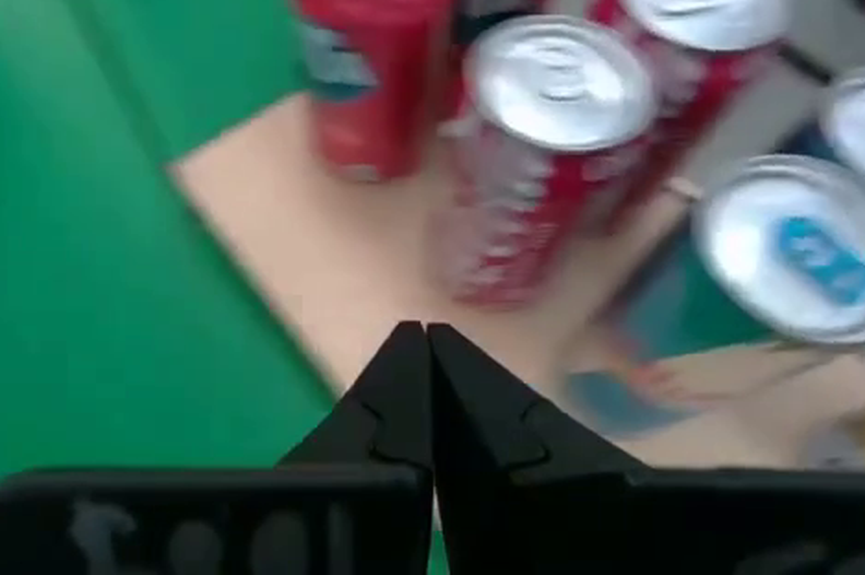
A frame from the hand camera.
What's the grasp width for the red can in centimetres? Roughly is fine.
I'd say 5 cm.

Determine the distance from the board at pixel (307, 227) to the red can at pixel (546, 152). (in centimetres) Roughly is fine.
Just about 15 cm.

